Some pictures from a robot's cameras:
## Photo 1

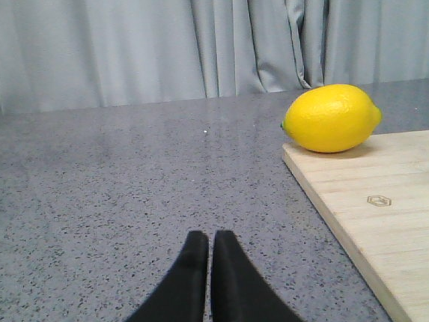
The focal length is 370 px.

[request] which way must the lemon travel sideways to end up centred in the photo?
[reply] left
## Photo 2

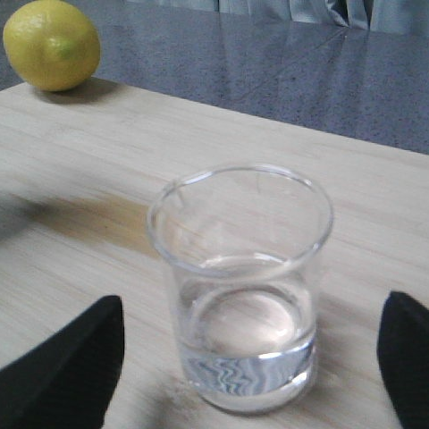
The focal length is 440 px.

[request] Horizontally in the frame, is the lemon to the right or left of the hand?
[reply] left
